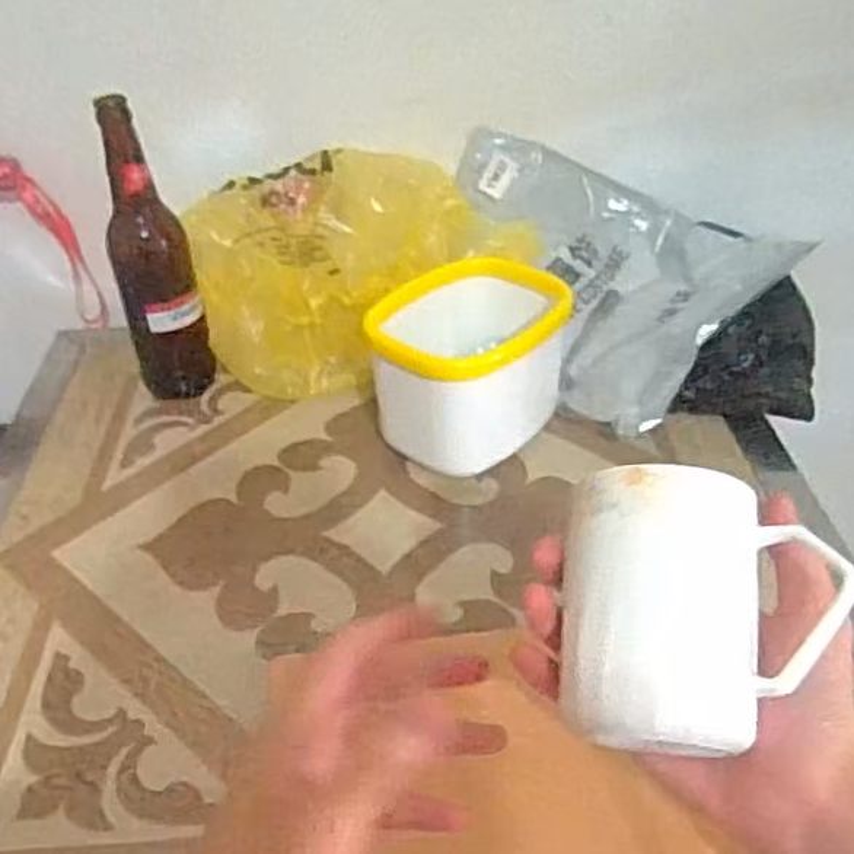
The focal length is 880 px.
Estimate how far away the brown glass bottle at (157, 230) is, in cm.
72.4
